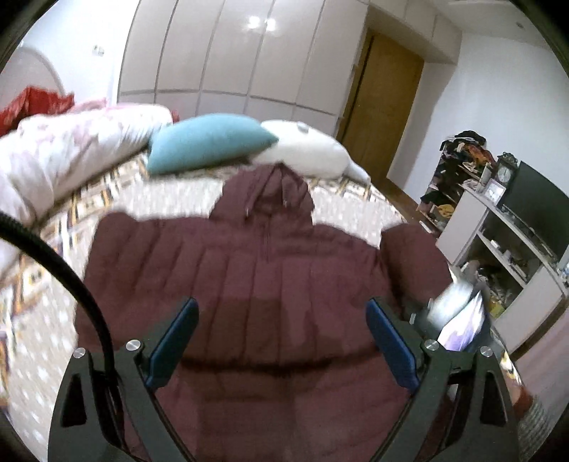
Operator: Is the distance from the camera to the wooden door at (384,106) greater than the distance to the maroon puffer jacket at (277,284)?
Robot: yes
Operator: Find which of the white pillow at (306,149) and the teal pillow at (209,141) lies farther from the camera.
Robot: the white pillow
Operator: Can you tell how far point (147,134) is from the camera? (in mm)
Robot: 695mm
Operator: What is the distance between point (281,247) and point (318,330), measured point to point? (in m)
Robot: 0.162m
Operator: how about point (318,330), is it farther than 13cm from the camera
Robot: yes
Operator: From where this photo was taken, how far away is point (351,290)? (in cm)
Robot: 32.4cm
